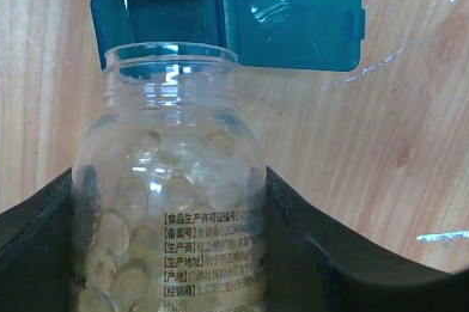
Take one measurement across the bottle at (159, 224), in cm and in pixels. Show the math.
Physical span ~ 4.6 cm
Opposite edges: (73, 224), (263, 224)
Span in the image = 263 - 73 = 190 px
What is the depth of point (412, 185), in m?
0.195
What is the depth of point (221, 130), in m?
0.112
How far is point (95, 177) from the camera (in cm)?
11.0
